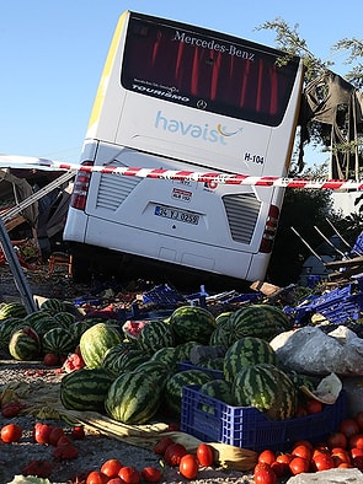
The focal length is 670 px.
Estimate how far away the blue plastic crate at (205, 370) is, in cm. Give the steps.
Endpoints: (177, 365), (223, 375)
True size ≈ 33.4 cm
Size in the image = √((223 - 177)² + (375 - 365)²) = 47 px
Distance = focal length × true size / size in the image = 670 × 33.4 / 47 = 476.1 cm
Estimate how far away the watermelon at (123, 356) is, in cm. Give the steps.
Endpoints: (103, 369), (142, 348)
True size ≈ 34.3 cm
Size in the image = √((142 - 103)² + (369 - 348)²) = 44 px
Distance = focal length × true size / size in the image = 670 × 34.3 / 44 = 522.3 cm
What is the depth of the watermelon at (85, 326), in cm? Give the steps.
Endpoints: (74, 339), (98, 318)
True size ≈ 30.2 cm
Size in the image = √((98 - 74)² + (339 - 318)²) = 32 px
Distance = focal length × true size / size in the image = 670 × 30.2 / 32 = 632.3 cm
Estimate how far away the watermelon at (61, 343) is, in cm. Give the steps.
Endpoints: (41, 341), (76, 341)
True size ≈ 32.9 cm
Size in the image = 76 - 41 = 35 px
Distance = focal length × true size / size in the image = 670 × 32.9 / 35 = 629.8 cm
